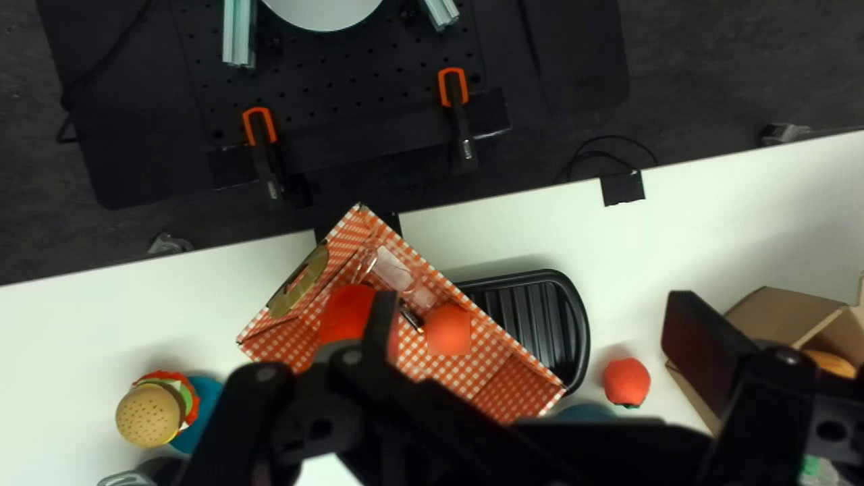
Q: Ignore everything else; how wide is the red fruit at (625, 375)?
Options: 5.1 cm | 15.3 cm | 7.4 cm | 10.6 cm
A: 5.1 cm
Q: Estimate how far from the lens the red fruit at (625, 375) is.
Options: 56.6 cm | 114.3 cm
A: 56.6 cm
